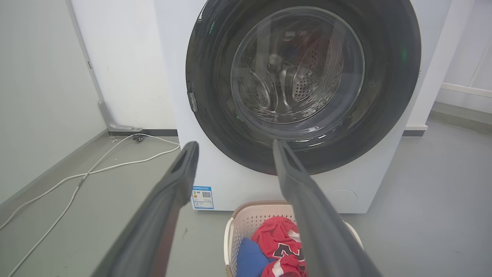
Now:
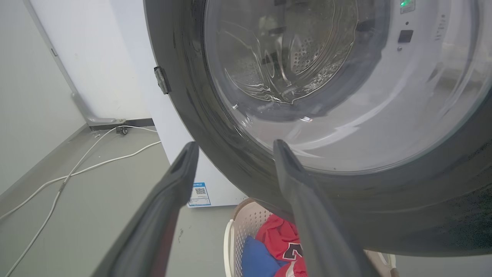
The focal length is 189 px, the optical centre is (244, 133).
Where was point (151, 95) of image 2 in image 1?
[179, 111]
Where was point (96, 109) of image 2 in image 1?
[118, 117]
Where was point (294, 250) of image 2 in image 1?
[283, 250]
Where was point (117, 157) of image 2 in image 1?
[132, 161]
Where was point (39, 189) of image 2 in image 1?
[59, 183]
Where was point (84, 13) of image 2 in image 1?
[121, 35]
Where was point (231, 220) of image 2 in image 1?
[231, 218]
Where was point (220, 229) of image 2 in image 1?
[220, 231]
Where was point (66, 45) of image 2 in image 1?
[101, 60]
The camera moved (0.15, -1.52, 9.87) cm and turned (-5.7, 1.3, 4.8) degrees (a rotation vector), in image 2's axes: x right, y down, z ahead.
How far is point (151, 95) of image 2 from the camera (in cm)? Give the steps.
In image 1: (179, 111)
Lens distortion: small
Corrected for the turn = (179, 111) rotated by (5.7, -1.3, -4.8) degrees = (171, 97)
Parallax in x = 171 - 151 = 20 px
Pixels from centre = 171 - 244 = -73 px
Depth = (focal length × move right - pixels from centre × move ahead) / parallax = (189 × 0.15 - (-73) × 9.87) / 20 = (28.35 - (-720.51)) / 20 = 748.86 / 20 = 37.4 cm
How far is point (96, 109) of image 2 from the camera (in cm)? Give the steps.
In image 1: (118, 117)
Lens distortion: small
Corrected for the turn = (118, 117) rotated by (5.7, -1.3, -4.8) degrees = (109, 109)
Parallax in x = 109 - 96 = 13 px
Pixels from centre = 109 - 244 = -135 px
Depth = (focal length × move right - pixels from centre × move ahead) / parallax = (189 × 0.15 - (-135) × 9.87) / 13 = (28.35 - (-1332.45)) / 13 = 1360.8 / 13 = 104.7 cm
